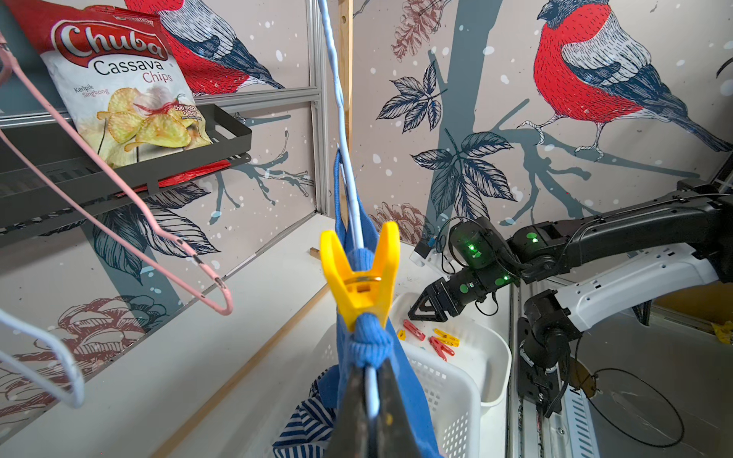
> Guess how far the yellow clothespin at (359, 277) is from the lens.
Roughly 87 millimetres.
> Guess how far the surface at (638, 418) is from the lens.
Roughly 469 millimetres.
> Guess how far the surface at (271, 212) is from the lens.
Roughly 890 millimetres.
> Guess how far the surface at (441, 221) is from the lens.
Roughly 877 millimetres.
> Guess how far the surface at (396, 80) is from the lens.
Roughly 752 millimetres.
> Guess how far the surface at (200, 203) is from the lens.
Roughly 664 millimetres.
